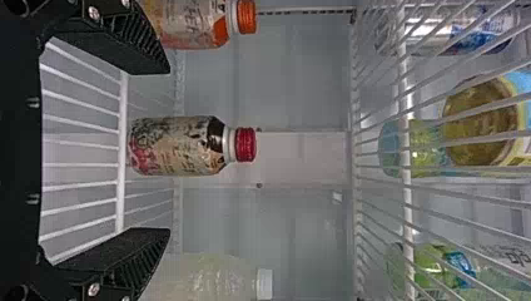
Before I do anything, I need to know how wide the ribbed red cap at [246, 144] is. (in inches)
0.8 in
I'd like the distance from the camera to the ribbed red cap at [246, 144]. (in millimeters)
283 mm
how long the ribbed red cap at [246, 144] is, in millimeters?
34 mm
